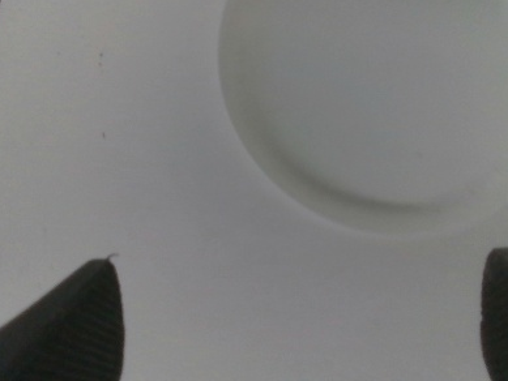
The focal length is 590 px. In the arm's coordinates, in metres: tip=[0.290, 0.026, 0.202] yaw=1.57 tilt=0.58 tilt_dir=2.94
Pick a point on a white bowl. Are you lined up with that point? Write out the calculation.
White bowl: at (393, 68)
Spot straight below the gripper: (248, 282)
Gap right in the picture ≈ 0.084 m
Gap up in the picture ≈ 0.114 m
Picture right, in the arm's axes = (cos(yaw), sin(yaw)) = (cos(1.57), sin(1.57)) = (0.001, 1.000)
Picture up, in the arm's axes = (-sin(yaw), cos(yaw)) = (-1.000, 0.001)
Move = gap right × picture right + gap up × picture up = 0.084 × (0.001, 1.000) + 0.114 × (-1.000, 0.001) = (-0.114, 0.084) m
New position = tip + move = (0.290, 0.026) + (-0.114, 0.084) = (0.176, 0.110) m
Distance to move = √((-0.114)² + 0.084²) = 0.142 m
Lined up (within 0.02 m)? 0.142 ≥ 0.02, so no
